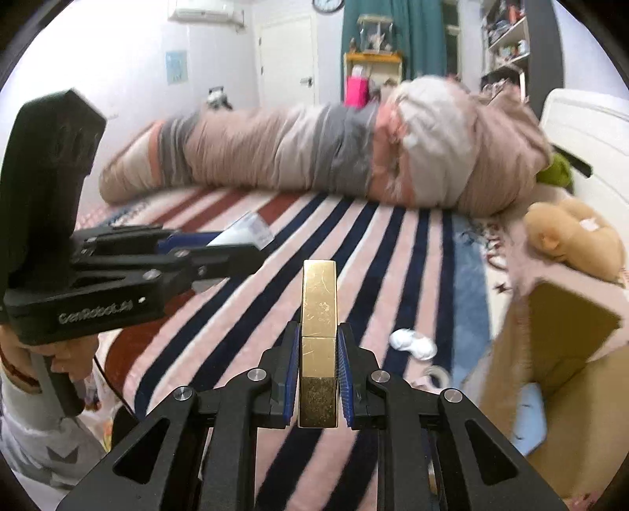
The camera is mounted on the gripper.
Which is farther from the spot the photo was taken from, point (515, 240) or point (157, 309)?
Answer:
point (515, 240)
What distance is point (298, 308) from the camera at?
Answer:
about 0.347m
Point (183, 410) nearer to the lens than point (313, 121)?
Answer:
yes
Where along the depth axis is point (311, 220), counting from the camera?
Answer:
about 0.549m
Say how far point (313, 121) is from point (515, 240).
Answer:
about 0.576m
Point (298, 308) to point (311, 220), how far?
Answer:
about 0.263m
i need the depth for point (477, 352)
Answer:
about 0.268m
